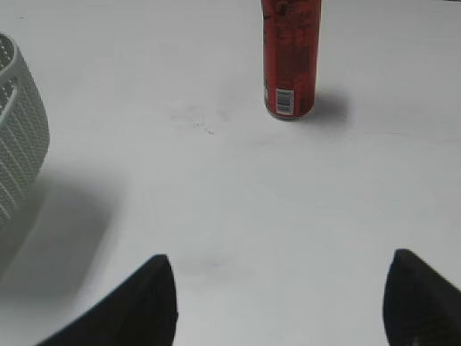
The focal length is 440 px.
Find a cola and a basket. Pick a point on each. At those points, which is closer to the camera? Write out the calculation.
Cola: pixel (291, 58), depth ≈ 41.1 cm
Basket: pixel (18, 144), depth ≈ 30.8 cm
Compare the depths: 30.8 < 41.1
Closer: basket
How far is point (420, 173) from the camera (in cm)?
42.5
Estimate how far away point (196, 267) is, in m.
0.365
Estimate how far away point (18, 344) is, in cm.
32.7
